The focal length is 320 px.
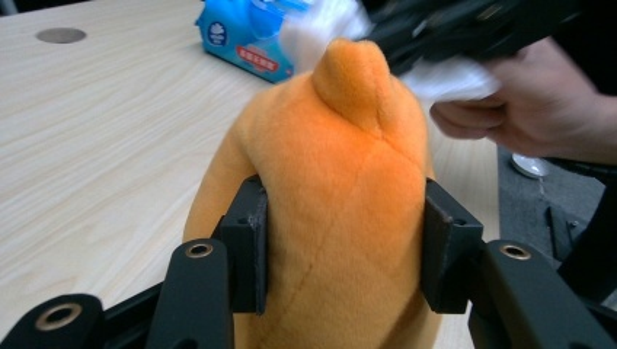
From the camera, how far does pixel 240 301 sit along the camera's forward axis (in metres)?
0.074

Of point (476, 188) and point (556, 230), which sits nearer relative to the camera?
point (476, 188)

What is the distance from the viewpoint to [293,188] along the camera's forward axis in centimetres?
7.9

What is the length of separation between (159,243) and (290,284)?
0.492 feet

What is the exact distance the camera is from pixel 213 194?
0.106m

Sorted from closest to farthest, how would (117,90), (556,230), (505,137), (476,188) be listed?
(505,137) → (476,188) → (117,90) → (556,230)

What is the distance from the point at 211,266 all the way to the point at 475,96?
0.134 meters

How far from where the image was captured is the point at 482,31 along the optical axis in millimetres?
142

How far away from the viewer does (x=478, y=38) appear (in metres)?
0.144

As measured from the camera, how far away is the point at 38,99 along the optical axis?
0.281 meters

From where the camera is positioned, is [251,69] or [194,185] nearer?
[194,185]

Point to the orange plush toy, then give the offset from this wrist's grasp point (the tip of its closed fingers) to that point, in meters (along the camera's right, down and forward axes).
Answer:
[328,211], offset (-0.005, 0.002, -0.036)

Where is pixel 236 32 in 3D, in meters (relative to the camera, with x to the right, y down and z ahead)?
(-0.081, -0.160, 0.354)

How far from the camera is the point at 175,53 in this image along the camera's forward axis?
1.266 ft

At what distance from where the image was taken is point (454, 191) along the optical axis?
281 mm

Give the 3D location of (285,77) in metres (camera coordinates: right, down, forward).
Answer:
(-0.025, -0.107, 0.348)

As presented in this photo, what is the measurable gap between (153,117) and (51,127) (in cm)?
7.7
